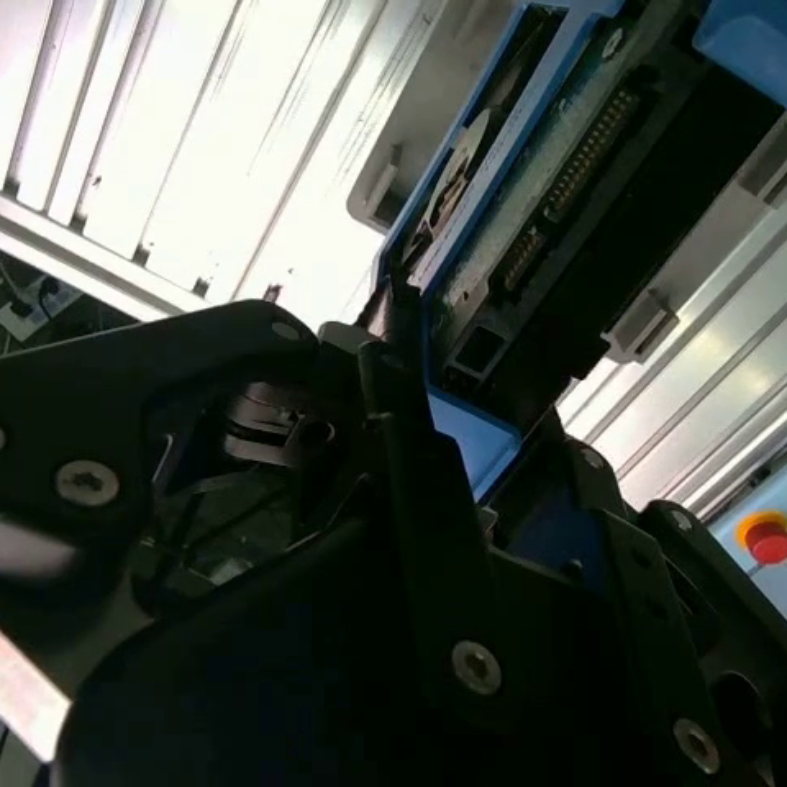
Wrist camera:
[request] open gripper how much for the red button?
[reply] 2.7 centimetres
